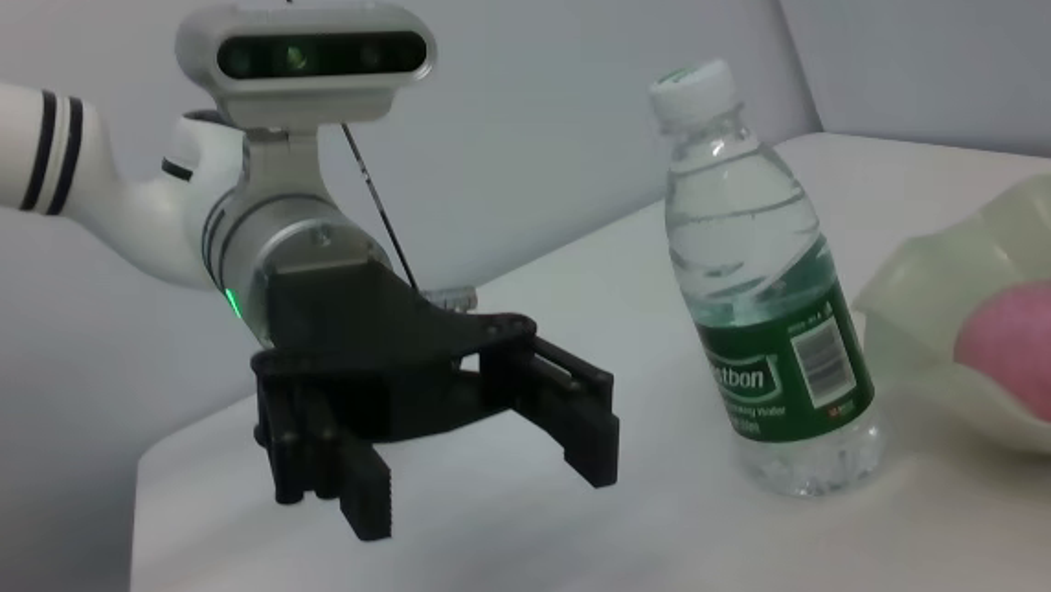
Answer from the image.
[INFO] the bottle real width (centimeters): 6
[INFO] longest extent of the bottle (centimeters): 18
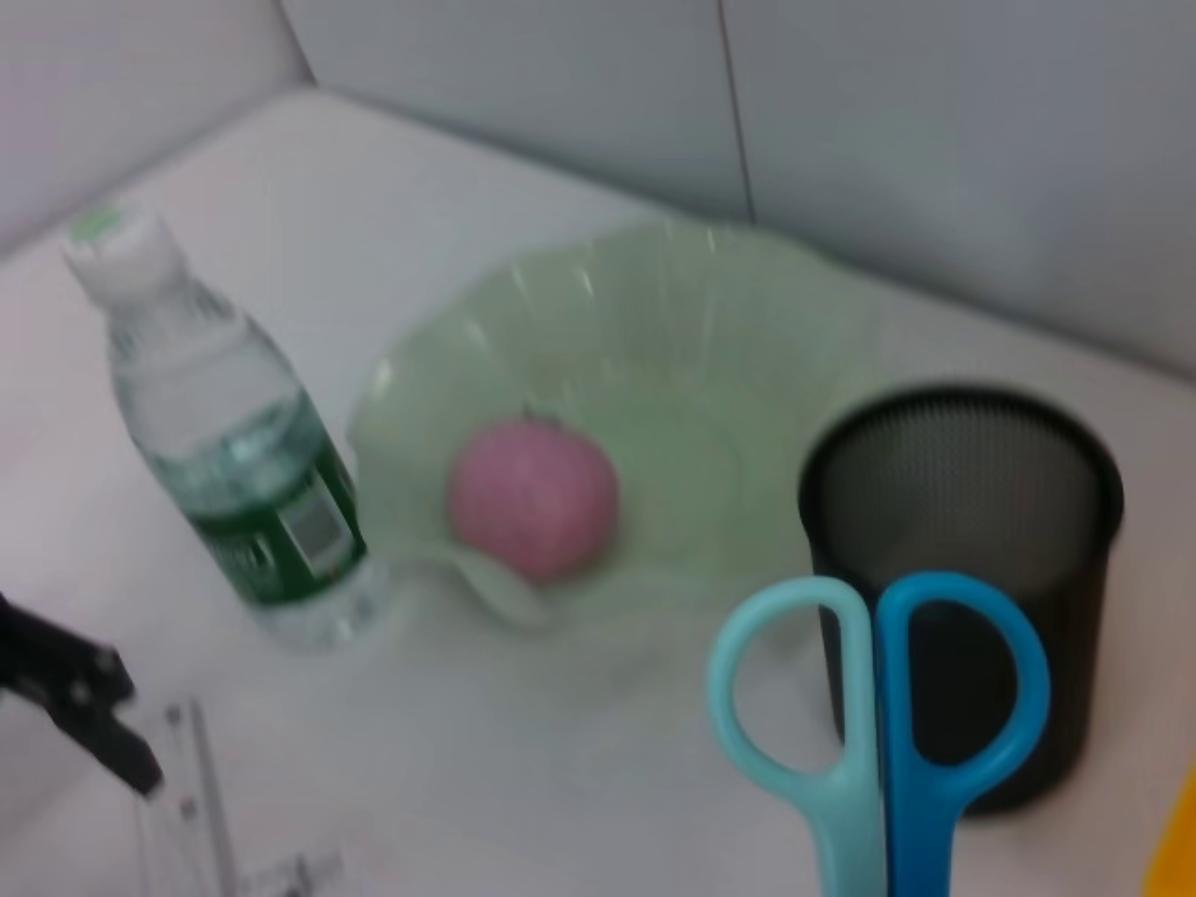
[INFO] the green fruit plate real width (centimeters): 20
